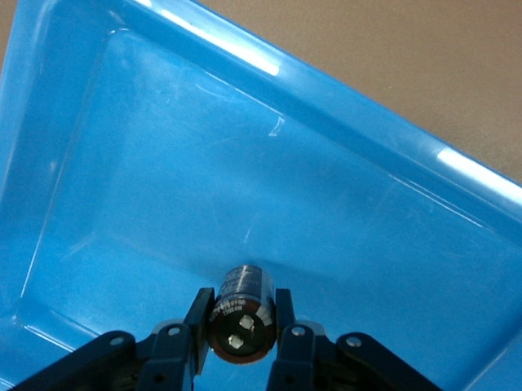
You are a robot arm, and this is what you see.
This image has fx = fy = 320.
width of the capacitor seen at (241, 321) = 2.7 cm.
